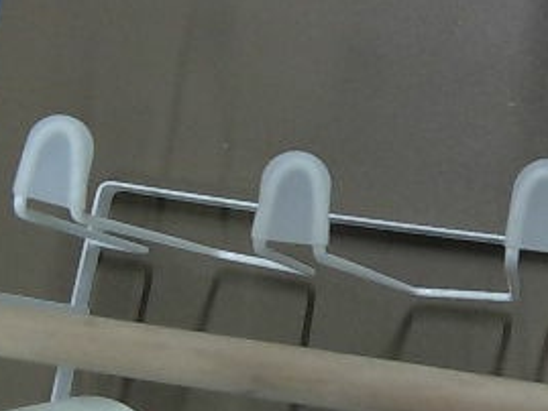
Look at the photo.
The picture puts the surface at (117, 336) at a depth of 9.4 in.
The surface at (200, 350) sits 9.2 in from the camera.
A straight line from the surface at (60, 182) to the surface at (117, 336) would be 2.1 in long.
The camera sees the surface at (386, 232) at a depth of 16.0 in.
Between the surface at (3, 74) and the surface at (447, 273), the distance is 8.9 in.
The distance between the camera and the surface at (60, 182) comes out to 10.6 in.
The surface at (3, 74) lies at roughly 18.1 in from the camera.
The range from the camera to the surface at (542, 353) is 15.0 in.
